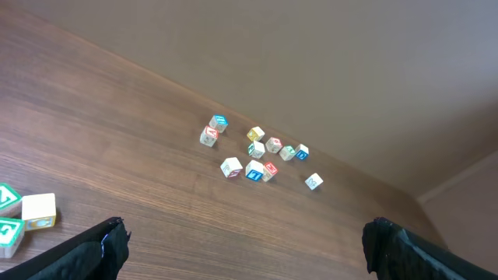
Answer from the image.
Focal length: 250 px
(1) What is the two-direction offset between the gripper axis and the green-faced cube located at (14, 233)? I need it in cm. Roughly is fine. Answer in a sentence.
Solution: Move the gripper 24 cm to the left and 13 cm down.
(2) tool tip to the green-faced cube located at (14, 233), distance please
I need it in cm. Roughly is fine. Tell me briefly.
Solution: Close to 30 cm.
